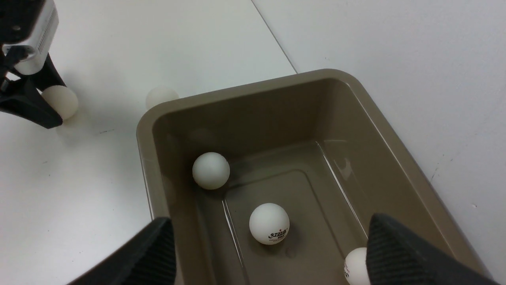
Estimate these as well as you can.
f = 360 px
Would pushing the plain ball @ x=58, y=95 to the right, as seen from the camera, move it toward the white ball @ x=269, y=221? Yes
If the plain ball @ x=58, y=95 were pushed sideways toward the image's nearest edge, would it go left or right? Left
